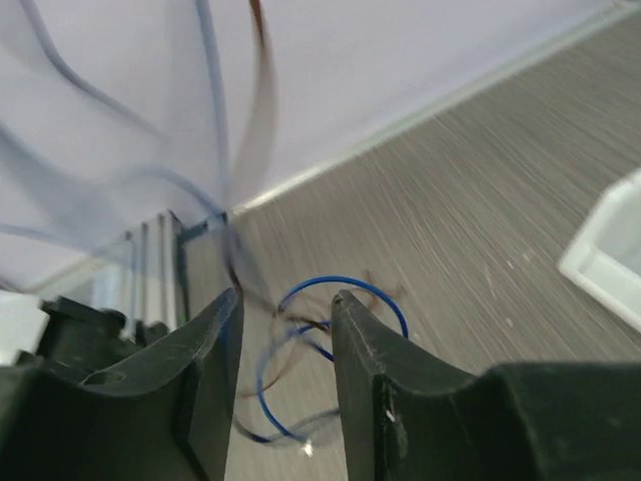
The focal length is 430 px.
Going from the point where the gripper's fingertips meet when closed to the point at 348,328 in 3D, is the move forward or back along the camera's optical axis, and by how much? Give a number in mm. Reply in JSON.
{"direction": "back", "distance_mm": 44}

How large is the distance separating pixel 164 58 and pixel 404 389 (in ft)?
1.783

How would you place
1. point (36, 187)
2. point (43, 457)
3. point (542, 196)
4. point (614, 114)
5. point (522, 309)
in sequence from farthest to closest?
point (36, 187) > point (614, 114) > point (542, 196) > point (522, 309) > point (43, 457)

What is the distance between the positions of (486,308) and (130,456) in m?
0.352

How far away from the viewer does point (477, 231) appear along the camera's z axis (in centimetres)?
41.8

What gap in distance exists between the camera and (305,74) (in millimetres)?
574

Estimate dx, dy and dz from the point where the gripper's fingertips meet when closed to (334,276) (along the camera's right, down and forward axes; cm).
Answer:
(2.6, 1.7, 29.9)

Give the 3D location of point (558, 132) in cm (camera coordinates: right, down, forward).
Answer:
(24.3, -11.0, 45.9)

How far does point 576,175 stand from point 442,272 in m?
0.155

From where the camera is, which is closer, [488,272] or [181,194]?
[488,272]

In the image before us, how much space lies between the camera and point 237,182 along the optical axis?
0.650 metres

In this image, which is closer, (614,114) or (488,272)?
(488,272)

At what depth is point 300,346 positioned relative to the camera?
408 millimetres

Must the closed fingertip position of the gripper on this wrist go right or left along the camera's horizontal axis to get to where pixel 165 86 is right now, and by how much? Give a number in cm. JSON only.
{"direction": "left", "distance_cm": 18.1}

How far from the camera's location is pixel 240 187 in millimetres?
656

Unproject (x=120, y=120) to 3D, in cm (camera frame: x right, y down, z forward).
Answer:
(-25.6, -15.3, 54.0)

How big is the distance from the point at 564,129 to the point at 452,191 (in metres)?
0.129

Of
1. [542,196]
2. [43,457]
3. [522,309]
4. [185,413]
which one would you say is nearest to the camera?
[43,457]

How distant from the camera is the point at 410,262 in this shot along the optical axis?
0.424 metres

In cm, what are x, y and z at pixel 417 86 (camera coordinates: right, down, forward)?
(13.8, -22.1, 63.3)

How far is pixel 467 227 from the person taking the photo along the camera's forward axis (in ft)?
1.393

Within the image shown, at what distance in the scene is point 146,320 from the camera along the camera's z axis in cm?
51.0

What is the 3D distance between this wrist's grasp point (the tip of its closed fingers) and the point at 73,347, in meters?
0.260

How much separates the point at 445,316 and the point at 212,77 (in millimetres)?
399

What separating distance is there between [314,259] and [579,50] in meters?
0.400

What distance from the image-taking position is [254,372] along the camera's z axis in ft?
1.339

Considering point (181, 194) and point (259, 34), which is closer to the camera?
point (259, 34)
